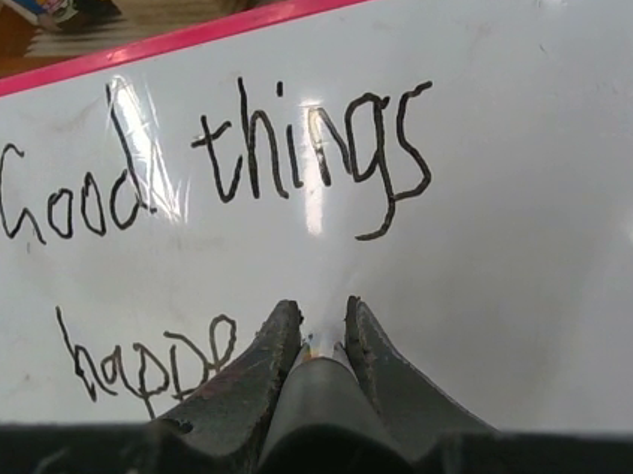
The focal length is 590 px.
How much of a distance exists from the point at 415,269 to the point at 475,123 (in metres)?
0.051

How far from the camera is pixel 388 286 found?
0.194 metres

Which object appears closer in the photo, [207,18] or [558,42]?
[558,42]

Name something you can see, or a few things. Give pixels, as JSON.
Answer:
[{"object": "black marker", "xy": [320, 446]}]

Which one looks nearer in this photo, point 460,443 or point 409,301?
point 460,443

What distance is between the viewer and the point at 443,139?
0.173m

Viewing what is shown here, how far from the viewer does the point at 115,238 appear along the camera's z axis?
8.91 inches

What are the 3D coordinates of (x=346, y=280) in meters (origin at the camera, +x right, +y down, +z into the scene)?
(0.010, 0.015, 0.198)

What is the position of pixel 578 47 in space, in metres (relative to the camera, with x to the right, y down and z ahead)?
(0.070, -0.051, 0.153)

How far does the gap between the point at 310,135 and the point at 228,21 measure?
4.4cm

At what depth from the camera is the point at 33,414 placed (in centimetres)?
27.3

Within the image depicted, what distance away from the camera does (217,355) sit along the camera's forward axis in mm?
227

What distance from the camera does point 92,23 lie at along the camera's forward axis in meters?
0.542

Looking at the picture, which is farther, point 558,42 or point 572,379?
point 572,379

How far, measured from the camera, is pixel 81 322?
0.246m

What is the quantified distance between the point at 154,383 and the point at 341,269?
0.327 ft

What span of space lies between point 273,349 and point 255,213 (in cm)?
9.2

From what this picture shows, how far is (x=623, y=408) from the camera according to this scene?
0.181m
